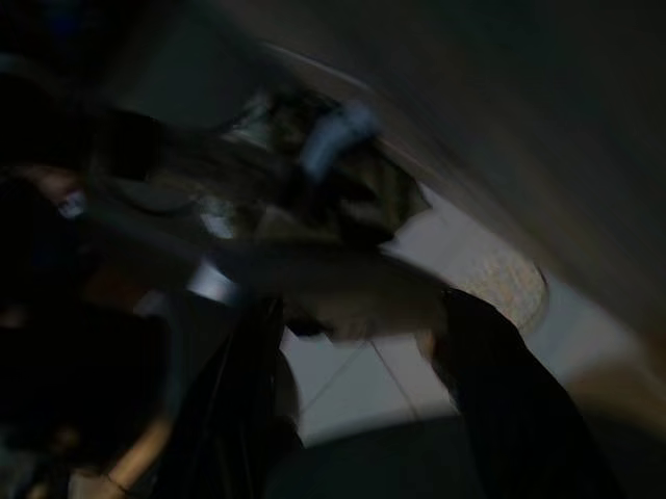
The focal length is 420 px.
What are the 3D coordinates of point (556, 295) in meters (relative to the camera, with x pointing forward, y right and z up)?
(0.812, 0.447, -0.103)

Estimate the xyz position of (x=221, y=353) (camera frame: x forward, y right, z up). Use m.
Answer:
(0.089, -0.022, -0.023)

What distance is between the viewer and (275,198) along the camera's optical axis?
1.378 ft

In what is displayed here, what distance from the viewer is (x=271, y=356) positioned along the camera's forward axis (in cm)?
9.3

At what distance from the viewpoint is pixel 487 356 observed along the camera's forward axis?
0.290 feet

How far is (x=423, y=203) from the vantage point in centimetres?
98.4

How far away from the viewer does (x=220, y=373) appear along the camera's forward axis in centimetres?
8.3

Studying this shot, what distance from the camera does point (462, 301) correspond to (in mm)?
109

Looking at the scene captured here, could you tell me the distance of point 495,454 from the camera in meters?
0.077

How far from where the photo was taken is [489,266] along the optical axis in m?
0.883

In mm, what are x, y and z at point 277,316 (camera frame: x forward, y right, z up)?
(105, -13, -18)

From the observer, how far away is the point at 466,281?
35.60 inches
